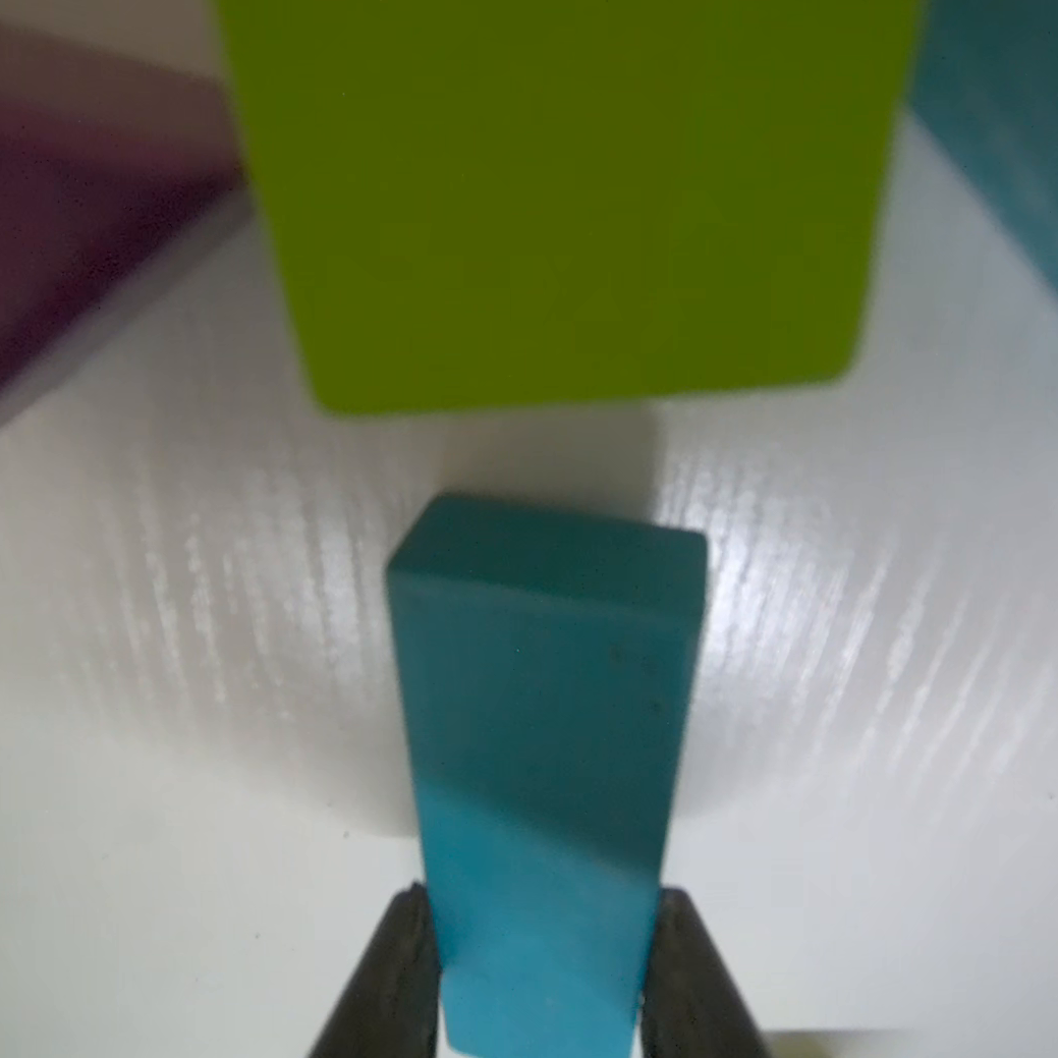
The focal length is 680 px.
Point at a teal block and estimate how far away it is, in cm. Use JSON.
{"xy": [518, 869], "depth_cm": 8.0}
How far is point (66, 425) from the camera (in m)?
0.067
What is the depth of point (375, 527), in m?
0.074
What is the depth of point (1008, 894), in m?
0.117
